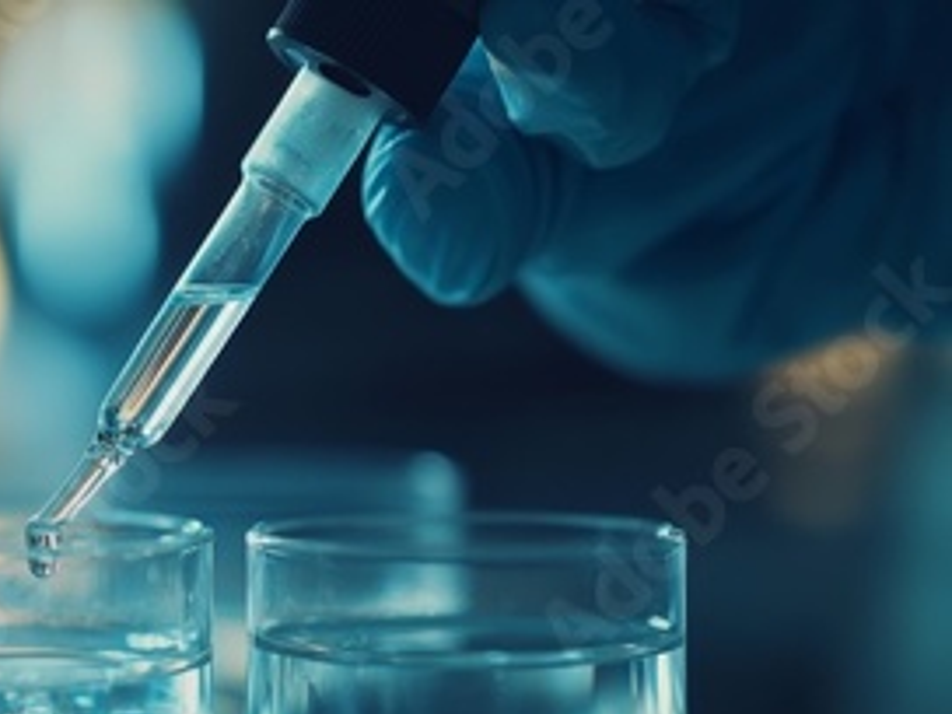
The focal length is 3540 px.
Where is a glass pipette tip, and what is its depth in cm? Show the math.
Location: (218, 285)
Edges: (29, 568), (348, 92)
Apparent size = sqrt((348 - 29)^2 + (568 - 92)^2) = 573 px
Real size: about 6.7 cm
Depth = focal length * real size / apparent size = 3540 * 6.7 / 573 = 41.4 cm
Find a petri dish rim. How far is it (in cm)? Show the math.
Location: (460, 537)
Edges: (250, 537), (684, 533)
Apparent size = sqrt((684 - 250)^2 + (537 - 533)^2) = 434 px
Real size: about 5.1 cm
Depth = focal length * real size / apparent size = 3540 * 5.1 / 434 = 41.6 cm
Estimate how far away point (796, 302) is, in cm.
58.4
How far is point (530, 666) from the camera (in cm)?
39.1
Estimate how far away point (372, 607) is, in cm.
40.2
